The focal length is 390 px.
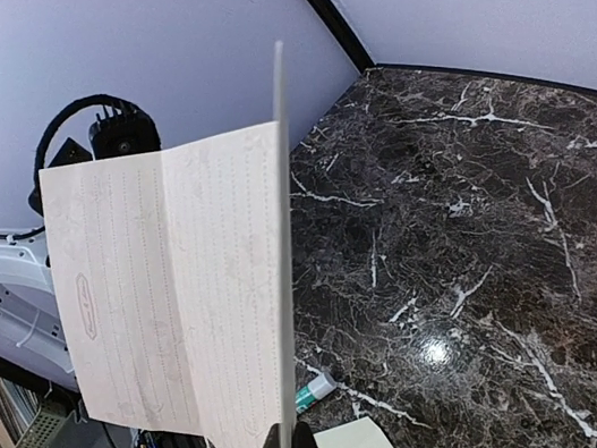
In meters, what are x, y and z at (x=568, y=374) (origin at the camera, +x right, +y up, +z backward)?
(0.240, -0.130, -0.269)

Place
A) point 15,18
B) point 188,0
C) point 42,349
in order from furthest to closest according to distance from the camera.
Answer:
1. point 188,0
2. point 15,18
3. point 42,349

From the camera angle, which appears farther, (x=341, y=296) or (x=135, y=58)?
(x=135, y=58)

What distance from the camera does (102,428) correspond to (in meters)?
0.615

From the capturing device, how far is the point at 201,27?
25.13 inches

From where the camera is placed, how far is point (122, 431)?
22.67 inches

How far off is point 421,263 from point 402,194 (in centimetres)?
11.8

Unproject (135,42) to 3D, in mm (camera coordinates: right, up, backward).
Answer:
(-282, 320, -590)

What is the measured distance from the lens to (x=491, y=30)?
19.51 inches

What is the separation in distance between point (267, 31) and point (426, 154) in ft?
1.345

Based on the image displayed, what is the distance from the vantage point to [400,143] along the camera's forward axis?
0.584m

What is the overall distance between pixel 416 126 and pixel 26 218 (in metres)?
0.687

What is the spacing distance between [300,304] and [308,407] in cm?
14.8

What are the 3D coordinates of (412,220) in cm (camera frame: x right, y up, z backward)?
(14.7, 0.5, -48.4)

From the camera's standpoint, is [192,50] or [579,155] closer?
[579,155]

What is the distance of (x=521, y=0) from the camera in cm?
40.6

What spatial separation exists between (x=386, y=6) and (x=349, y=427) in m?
0.665

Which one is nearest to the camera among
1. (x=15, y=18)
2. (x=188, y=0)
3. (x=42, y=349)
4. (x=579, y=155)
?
(x=579, y=155)

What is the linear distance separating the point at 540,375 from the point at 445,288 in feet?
0.477

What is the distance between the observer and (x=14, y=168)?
544 mm

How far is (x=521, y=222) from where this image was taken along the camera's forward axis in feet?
1.262

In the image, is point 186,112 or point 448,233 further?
point 186,112

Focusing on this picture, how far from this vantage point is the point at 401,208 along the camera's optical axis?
508mm
